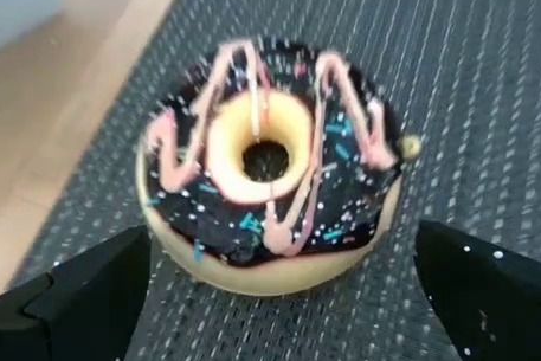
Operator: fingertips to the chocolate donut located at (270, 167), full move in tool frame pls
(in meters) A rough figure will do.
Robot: Move 0.00 metres left, 0.01 metres up and 0.04 metres forward.
